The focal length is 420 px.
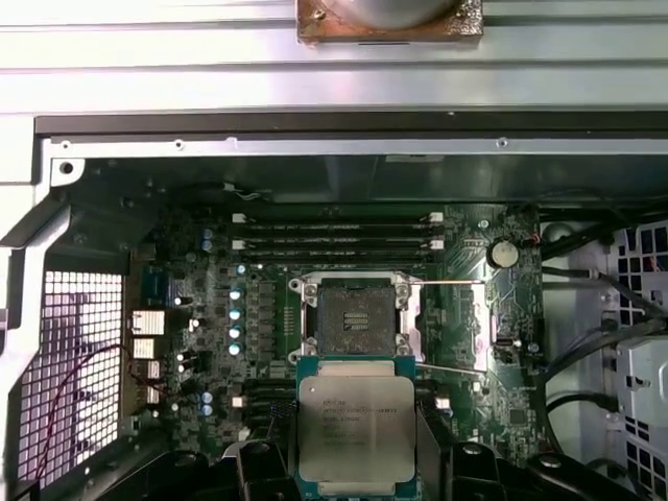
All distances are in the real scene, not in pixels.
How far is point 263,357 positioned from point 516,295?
0.649 feet

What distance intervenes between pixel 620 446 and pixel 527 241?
0.174 meters

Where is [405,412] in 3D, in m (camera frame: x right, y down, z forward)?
(0.027, 0.058, 0.151)

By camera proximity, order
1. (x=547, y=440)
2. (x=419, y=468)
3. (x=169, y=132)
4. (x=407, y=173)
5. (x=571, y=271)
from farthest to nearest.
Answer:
(x=571, y=271) > (x=547, y=440) > (x=407, y=173) > (x=169, y=132) > (x=419, y=468)

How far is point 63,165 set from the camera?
0.180 m

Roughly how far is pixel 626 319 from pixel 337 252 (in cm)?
22.7

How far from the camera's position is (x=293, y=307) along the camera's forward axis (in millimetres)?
319

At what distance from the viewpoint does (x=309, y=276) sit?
0.319 meters

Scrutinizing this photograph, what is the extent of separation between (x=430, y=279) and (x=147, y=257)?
21.1 cm

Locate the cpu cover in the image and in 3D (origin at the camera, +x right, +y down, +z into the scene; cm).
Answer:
(481,326), at (11.4, 5.4, 31.4)

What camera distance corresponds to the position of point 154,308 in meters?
0.301

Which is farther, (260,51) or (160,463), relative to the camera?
(260,51)

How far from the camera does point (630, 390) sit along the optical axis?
0.760 ft

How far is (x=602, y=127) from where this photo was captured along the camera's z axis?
0.172 meters

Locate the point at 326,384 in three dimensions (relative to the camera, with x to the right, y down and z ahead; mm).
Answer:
(-2, 48, 153)

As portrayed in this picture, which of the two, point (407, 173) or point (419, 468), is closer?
point (419, 468)

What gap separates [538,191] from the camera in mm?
286

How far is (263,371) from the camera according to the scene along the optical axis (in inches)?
12.44
